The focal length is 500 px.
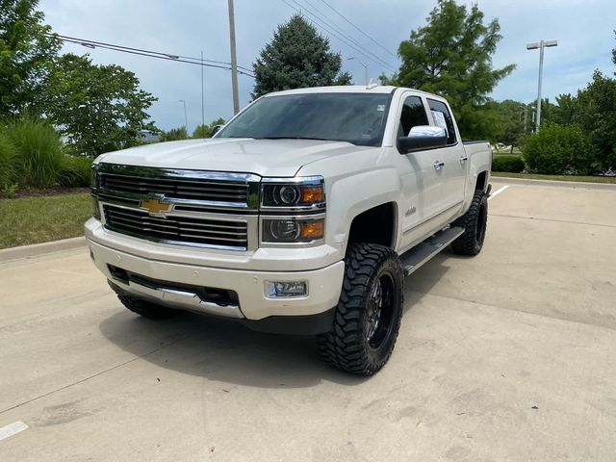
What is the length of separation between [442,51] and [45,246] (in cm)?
2306

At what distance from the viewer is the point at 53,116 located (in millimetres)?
14781

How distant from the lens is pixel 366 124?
4035 mm

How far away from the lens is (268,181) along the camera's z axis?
107 inches

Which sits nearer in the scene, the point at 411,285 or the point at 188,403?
the point at 188,403

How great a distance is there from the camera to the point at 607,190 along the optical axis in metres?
15.4

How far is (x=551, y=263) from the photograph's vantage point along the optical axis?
645 cm

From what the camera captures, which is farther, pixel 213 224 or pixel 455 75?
pixel 455 75

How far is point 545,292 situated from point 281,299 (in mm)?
3595

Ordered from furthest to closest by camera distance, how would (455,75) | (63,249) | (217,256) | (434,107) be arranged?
(455,75), (63,249), (434,107), (217,256)

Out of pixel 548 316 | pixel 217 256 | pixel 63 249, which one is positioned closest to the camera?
pixel 217 256

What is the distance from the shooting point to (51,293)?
4980 millimetres

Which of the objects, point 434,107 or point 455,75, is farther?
point 455,75

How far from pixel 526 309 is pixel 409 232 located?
1.57m

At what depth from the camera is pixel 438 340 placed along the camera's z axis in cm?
397

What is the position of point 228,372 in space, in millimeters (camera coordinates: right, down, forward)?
(-537, 954, 3385)

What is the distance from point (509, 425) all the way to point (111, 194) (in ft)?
9.26

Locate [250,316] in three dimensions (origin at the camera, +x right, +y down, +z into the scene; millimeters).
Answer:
(-334, 497, 2922)

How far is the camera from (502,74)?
82.2 ft

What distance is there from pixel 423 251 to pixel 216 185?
2.47 meters

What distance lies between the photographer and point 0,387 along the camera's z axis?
10.3 feet

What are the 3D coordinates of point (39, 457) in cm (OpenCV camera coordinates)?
(-132, 112, 246)

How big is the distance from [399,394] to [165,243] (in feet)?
5.67
